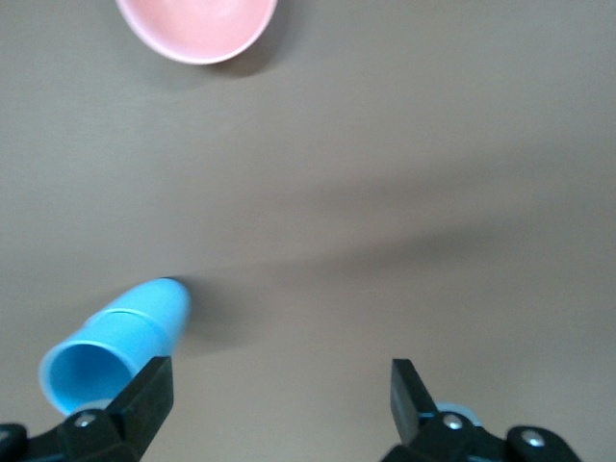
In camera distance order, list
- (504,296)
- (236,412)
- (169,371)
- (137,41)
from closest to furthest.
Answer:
(169,371) < (137,41) < (504,296) < (236,412)

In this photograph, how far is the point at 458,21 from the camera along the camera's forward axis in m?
0.363

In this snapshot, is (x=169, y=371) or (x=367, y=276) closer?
(x=169, y=371)

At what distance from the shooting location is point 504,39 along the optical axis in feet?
1.207

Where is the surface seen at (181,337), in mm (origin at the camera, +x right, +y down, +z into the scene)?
(-154, 125, 443)

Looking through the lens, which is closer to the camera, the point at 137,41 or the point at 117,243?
the point at 137,41

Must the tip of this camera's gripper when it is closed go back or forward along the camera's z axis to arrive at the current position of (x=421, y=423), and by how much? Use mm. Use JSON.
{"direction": "back", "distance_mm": 51}

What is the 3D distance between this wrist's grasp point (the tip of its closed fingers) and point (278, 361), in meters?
0.307

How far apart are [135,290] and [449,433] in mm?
361

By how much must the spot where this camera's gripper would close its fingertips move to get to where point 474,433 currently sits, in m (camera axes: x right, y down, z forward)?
(0.055, -0.005, -0.064)

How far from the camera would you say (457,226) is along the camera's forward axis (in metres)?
0.415

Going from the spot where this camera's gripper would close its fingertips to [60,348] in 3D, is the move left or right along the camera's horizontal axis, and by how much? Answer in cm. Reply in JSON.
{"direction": "left", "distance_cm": 18.3}

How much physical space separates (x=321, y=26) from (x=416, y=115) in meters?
0.129

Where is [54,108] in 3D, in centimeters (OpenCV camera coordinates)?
(-26.1, -12.7, 37.6)

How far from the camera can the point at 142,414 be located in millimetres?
123

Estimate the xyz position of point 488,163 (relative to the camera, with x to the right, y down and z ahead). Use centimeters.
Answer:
(19.1, -7.5, 39.8)

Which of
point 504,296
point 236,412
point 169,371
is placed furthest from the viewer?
point 236,412

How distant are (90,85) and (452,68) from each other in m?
0.365

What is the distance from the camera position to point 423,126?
0.387 meters

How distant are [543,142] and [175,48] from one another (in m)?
0.379

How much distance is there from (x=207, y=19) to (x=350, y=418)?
0.483 meters

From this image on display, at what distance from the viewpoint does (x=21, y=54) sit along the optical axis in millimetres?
363

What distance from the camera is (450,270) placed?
1.407 ft

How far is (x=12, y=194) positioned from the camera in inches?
15.65

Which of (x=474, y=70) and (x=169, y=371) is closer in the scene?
(x=169, y=371)

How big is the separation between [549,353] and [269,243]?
1.220ft

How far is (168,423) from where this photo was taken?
1.551ft
